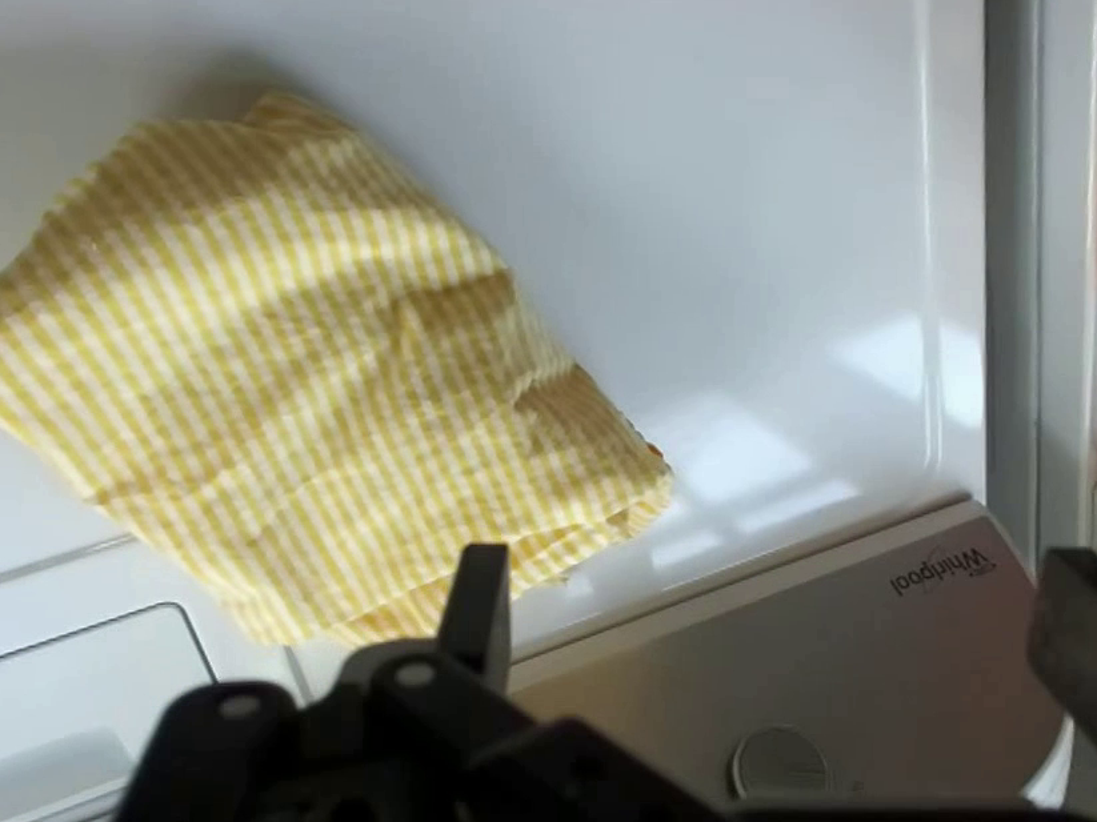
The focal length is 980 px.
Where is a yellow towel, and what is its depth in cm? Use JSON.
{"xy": [252, 340], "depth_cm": 37.6}
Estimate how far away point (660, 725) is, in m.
0.512
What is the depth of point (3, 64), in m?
0.366
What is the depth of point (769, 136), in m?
0.474
